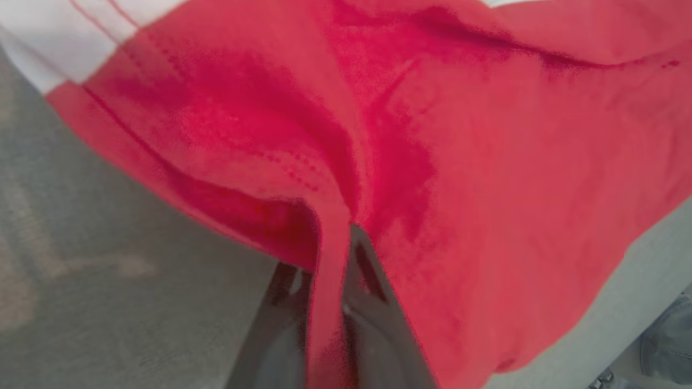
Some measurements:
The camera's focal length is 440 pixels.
- Which of the surface at (277, 353) and the surface at (546, 133) is at the front, depth-wise?
= surface at (277, 353)
- The surface at (229, 307) to the surface at (540, 386), how far (centimeters)? No need to be exact. Leave out the unit.
= 19
- What depth would a depth sensor at the camera report for the surface at (655, 136) (centimeters)? No need to be exact. Leave out the unit.
= 21
- Depth reading at the surface at (229, 307) (centimeters)? No need to be exact. Leave out the unit.
= 14
- how much further back is the surface at (540, 386) compared to the surface at (413, 29)
Use centimeters. No need to be exact. Leave out the unit.
= 11
